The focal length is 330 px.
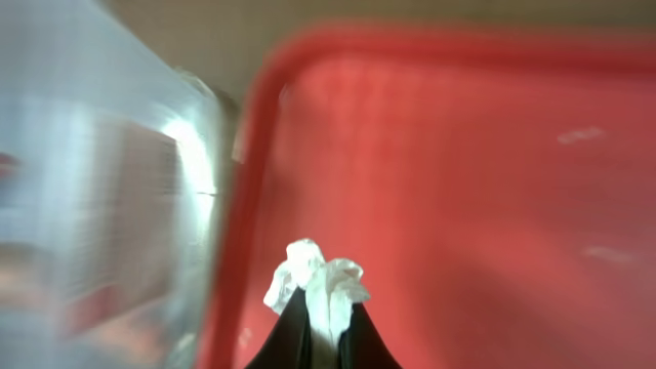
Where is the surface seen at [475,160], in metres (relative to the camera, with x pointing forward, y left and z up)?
(0.167, -0.074, 0.012)

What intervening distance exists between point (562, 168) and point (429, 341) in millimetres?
106

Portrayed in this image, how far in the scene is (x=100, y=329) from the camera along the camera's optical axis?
0.630 feet

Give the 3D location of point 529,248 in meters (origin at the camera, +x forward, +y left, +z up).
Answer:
(0.159, -0.097, -0.030)

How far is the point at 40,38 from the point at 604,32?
1.114 feet

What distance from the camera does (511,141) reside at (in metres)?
0.165

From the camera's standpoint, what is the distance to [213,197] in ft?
0.603

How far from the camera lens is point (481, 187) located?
0.543ft

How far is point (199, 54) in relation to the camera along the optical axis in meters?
0.207

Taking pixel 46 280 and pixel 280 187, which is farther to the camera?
pixel 46 280

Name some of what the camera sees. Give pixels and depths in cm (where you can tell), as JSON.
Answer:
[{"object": "flat red tray", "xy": [461, 154], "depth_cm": 16.9}, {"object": "clear tub", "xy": [104, 185]}, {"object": "crumpled white tissue", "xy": [319, 271], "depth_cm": 9.2}]

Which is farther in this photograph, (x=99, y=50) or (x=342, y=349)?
(x=99, y=50)

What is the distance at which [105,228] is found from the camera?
0.203 m

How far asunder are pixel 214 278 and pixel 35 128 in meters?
0.168

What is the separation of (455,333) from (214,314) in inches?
4.90

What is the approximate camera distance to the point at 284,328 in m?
0.068

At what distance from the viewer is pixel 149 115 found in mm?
205

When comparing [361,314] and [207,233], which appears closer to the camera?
[361,314]
